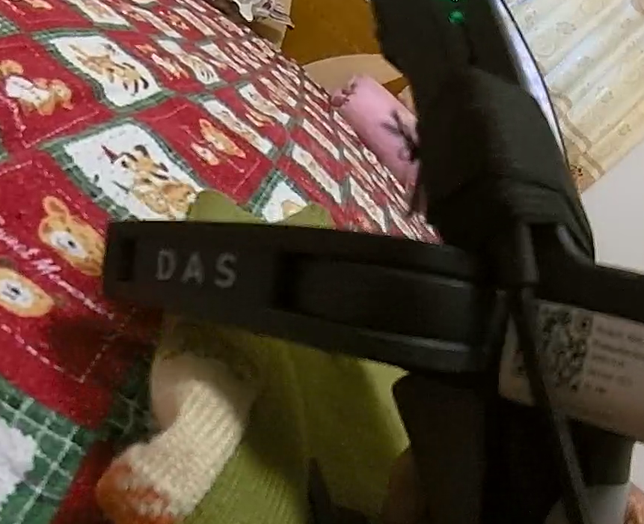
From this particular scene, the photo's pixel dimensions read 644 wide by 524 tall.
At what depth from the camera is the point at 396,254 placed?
6.9cm

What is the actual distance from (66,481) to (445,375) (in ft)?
0.276

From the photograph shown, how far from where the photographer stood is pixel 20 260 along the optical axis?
11.8cm

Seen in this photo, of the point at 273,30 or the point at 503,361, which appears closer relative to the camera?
the point at 503,361

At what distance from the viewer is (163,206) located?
208mm

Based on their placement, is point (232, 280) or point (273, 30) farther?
point (273, 30)

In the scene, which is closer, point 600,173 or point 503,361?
point 503,361

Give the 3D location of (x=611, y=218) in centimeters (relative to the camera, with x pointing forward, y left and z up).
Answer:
(178.4, -131.7, 26.6)

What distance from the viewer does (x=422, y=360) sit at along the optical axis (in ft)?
0.222

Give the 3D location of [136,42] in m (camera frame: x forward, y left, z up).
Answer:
(0.350, 0.149, 0.202)

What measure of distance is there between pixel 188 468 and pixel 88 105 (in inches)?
8.60

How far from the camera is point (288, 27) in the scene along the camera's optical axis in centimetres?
148.3

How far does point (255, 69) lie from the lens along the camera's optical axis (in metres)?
0.762

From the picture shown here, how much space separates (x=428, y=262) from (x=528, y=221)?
0.066ft

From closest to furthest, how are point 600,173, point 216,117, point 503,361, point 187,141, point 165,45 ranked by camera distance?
point 503,361 → point 187,141 → point 216,117 → point 165,45 → point 600,173

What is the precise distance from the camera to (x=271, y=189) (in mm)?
330

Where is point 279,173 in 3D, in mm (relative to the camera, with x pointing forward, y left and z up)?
(368, 32, 72)

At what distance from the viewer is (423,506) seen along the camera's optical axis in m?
0.101

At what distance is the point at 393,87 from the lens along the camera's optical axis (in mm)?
1572

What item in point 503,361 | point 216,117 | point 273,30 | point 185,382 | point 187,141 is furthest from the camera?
point 273,30

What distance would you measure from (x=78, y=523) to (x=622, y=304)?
0.112 m

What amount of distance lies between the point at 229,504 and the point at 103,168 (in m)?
0.166

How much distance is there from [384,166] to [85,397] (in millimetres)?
1144
